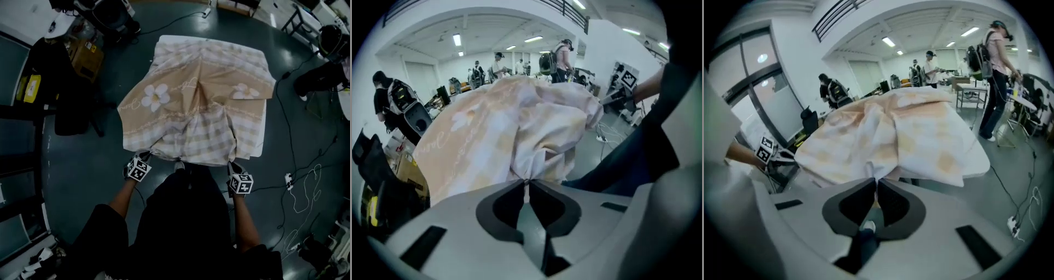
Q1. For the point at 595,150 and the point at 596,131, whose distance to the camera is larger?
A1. the point at 596,131

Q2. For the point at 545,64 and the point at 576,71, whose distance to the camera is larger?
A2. the point at 576,71

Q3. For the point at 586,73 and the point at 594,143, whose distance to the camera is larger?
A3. the point at 586,73

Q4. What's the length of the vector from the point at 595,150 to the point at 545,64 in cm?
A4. 167.4 cm

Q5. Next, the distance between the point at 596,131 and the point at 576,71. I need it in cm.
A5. 216.5 cm

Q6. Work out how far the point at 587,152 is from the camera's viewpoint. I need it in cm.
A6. 106.9 cm

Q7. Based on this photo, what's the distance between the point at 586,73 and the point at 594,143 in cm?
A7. 239.6 cm

